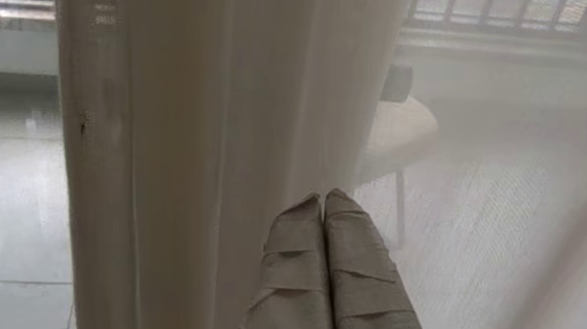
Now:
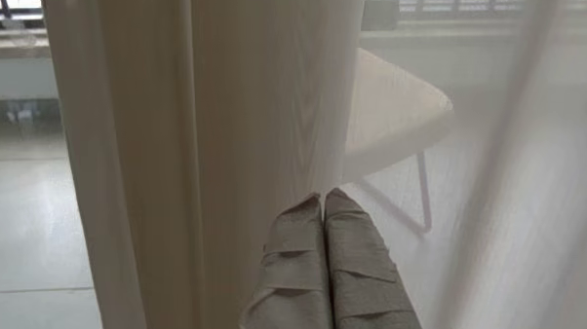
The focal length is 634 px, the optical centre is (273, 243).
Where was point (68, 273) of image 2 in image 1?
[22, 264]
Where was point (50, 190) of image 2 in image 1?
[13, 171]
